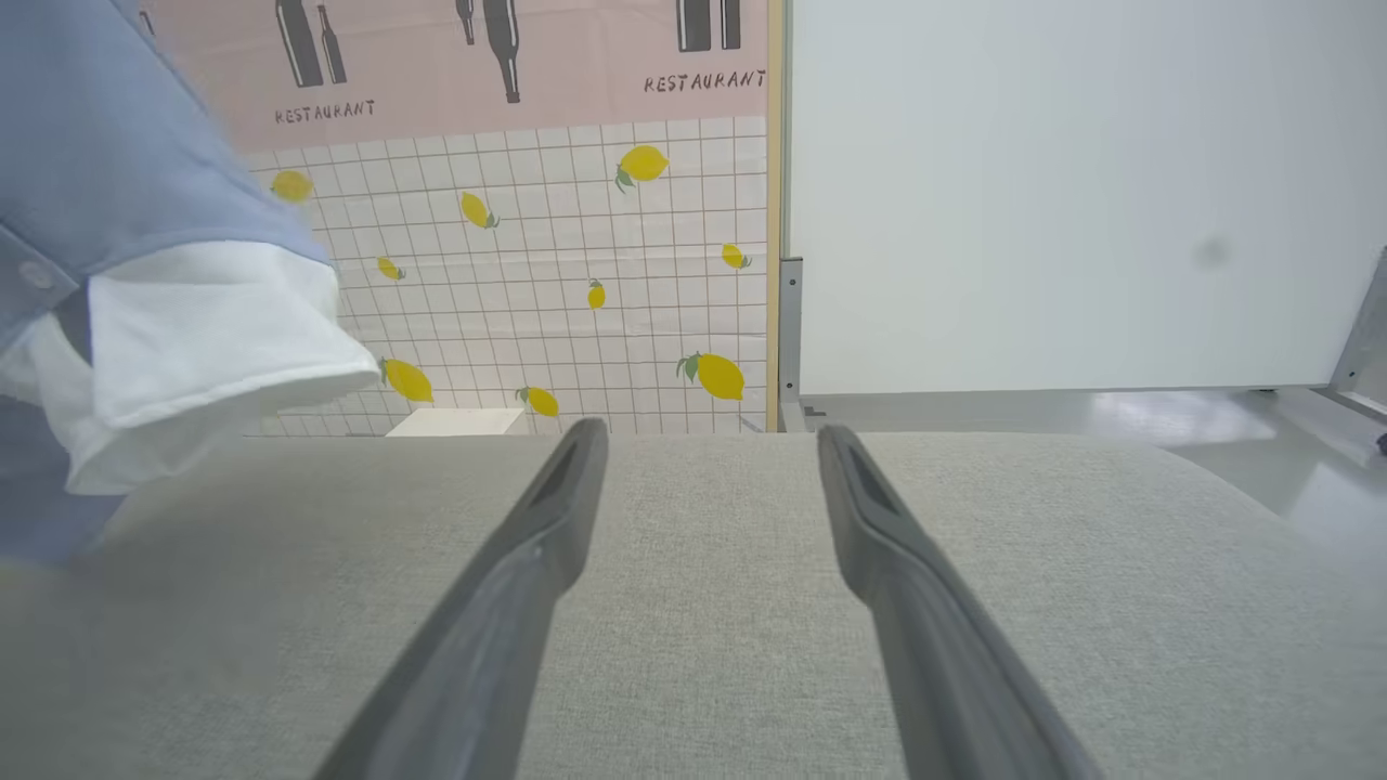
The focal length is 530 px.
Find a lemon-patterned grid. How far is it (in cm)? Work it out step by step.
Location: (474, 310)
Opposite edges: (506, 132), (508, 405)
Size in the image = √((508 − 506)² + (405 − 132)²) = 273 px
Real size ≈ 46.8 cm
Depth = focal length × real size ÷ size in the image = 530 × 46.8 ÷ 273 = 90.9 cm
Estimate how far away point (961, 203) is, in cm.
97.0
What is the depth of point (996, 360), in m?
1.089
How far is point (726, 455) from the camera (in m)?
0.420
